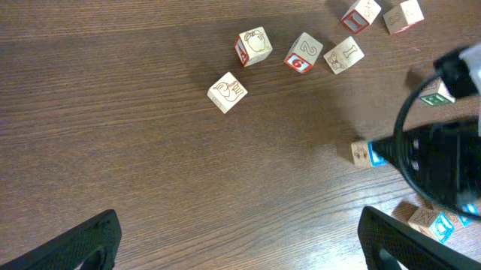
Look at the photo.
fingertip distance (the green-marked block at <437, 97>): 14.7 inches
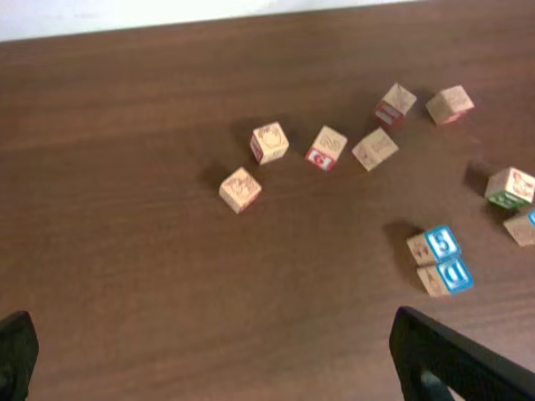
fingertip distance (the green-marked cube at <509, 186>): 17.1 inches
